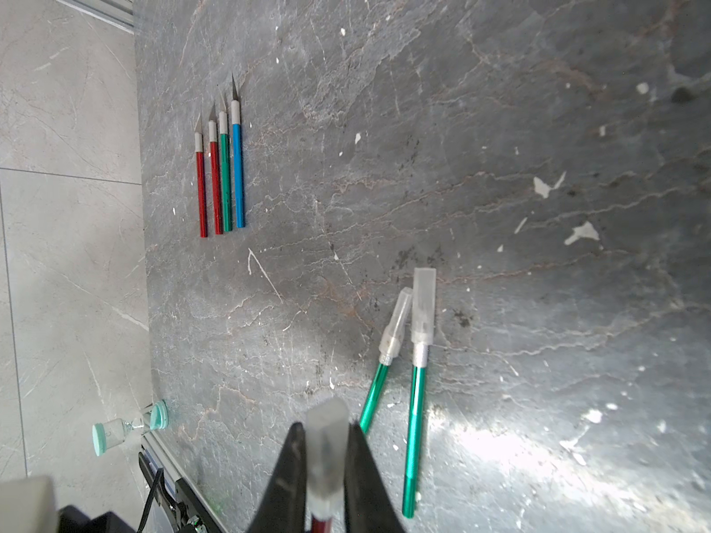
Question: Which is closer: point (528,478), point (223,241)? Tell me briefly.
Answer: Point (528,478), I think.

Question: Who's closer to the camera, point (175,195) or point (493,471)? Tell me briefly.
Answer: That's point (493,471).

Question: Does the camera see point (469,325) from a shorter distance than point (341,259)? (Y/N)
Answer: Y

